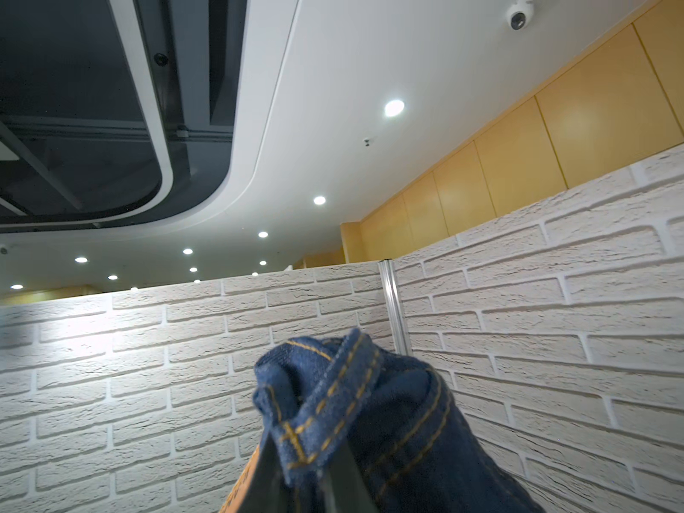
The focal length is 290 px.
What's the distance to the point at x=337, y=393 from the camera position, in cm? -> approx. 7.1 cm
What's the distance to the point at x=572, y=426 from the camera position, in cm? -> approx. 58.1 cm
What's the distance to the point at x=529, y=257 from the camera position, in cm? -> approx. 61.9 cm
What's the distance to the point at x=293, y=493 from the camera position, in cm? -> approx. 6.0 cm
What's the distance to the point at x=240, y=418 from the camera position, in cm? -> approx. 71.6 cm
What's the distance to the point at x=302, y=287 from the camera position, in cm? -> approx. 88.1 cm
